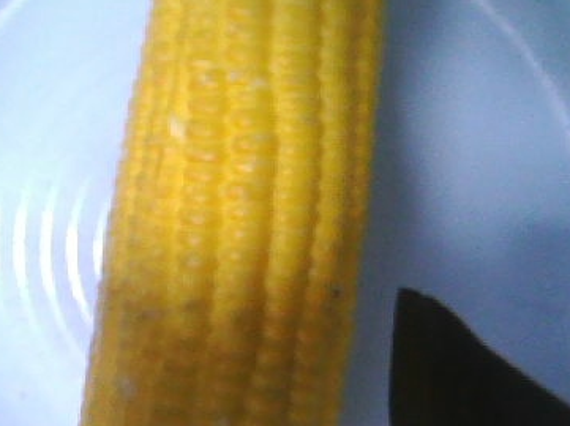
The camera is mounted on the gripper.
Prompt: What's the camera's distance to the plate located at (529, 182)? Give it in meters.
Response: 0.160

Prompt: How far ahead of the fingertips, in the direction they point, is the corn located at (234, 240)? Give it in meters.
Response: 0.021

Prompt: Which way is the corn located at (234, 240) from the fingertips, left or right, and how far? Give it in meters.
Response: 0.007 right

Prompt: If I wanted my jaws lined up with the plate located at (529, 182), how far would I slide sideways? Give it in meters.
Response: 0.069 right

